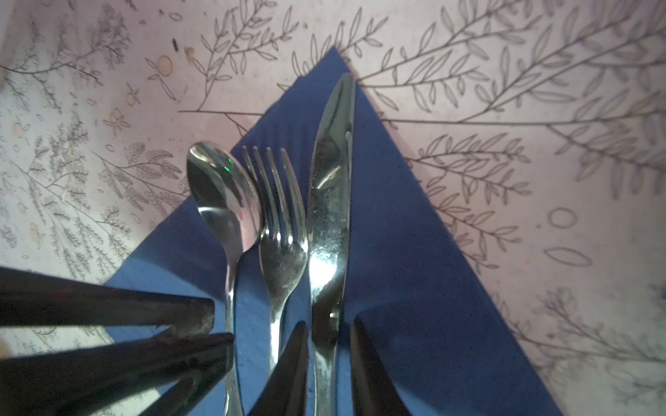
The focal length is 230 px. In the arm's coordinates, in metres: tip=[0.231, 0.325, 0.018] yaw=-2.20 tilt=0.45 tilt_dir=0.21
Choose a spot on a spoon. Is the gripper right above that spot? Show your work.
Spoon: pixel (223, 188)
Going straight down, the gripper lands at: (327, 334)
Error right in the picture: about -0.037 m
Error up in the picture: about 0.056 m
Picture right, in the arm's axes = (cos(yaw), sin(yaw)) = (cos(-2.20), sin(-2.20)) = (-0.589, -0.808)
Picture up, in the arm's axes = (-sin(yaw), cos(yaw)) = (0.808, -0.589)
Move = error right * picture right + error up * picture up = -0.037 * (-0.589, -0.808) + 0.056 * (0.808, -0.589) = (0.067, -0.003) m
New position = tip + move = (0.231, 0.325) + (0.067, -0.003) = (0.298, 0.322) m
Distance to move = sqrt(0.067^2 + (-0.003)^2) = 0.067 m
Lined up (within 0.02 m)? 0.067 >= 0.02, so no
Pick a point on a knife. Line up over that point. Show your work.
Knife: pixel (331, 155)
Going straight down, the gripper lands at: (327, 334)
Error right in the picture: about 0.002 m
Error up in the picture: about 0.067 m
Picture right, in the arm's axes = (cos(yaw), sin(yaw)) = (cos(-2.20), sin(-2.20)) = (-0.589, -0.808)
Picture up, in the arm's axes = (-sin(yaw), cos(yaw)) = (0.808, -0.589)
Move = error right * picture right + error up * picture up = 0.002 * (-0.589, -0.808) + 0.067 * (0.808, -0.589) = (0.053, -0.041) m
New position = tip + move = (0.231, 0.325) + (0.053, -0.041) = (0.284, 0.284) m
Distance to move = sqrt(0.053^2 + (-0.041)^2) = 0.067 m
Lined up to begin with (within 0.02 m)? 0.067 >= 0.02, so no
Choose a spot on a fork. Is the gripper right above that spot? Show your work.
Fork: pixel (283, 241)
Going straight down, the gripper lands at: (327, 334)
Error right in the picture: about -0.018 m
Error up in the picture: about 0.035 m
Picture right, in the arm's axes = (cos(yaw), sin(yaw)) = (cos(-2.20), sin(-2.20)) = (-0.589, -0.808)
Picture up, in the arm's axes = (-sin(yaw), cos(yaw)) = (0.808, -0.589)
Move = error right * picture right + error up * picture up = -0.018 * (-0.589, -0.808) + 0.035 * (0.808, -0.589) = (0.039, -0.006) m
New position = tip + move = (0.231, 0.325) + (0.039, -0.006) = (0.270, 0.319) m
Distance to move = sqrt(0.039^2 + (-0.006)^2) = 0.039 m
Lined up (within 0.02 m)? 0.039 >= 0.02, so no
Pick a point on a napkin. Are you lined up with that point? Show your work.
Napkin: pixel (456, 363)
Going straight down, the gripper lands at: (327, 334)
Error right in the picture: about 0.047 m
Error up in the picture: about -0.002 m
Picture right, in the arm's axes = (cos(yaw), sin(yaw)) = (cos(-2.20), sin(-2.20)) = (-0.589, -0.808)
Picture up, in the arm's axes = (-sin(yaw), cos(yaw)) = (0.808, -0.589)
Move = error right * picture right + error up * picture up = 0.047 * (-0.589, -0.808) + (-0.002) * (0.808, -0.589) = (-0.029, -0.037) m
New position = tip + move = (0.231, 0.325) + (-0.029, -0.037) = (0.202, 0.288) m
Distance to move = sqrt((-0.029)^2 + (-0.037)^2) = 0.047 m
Lined up (within 0.02 m)? 0.047 >= 0.02, so no
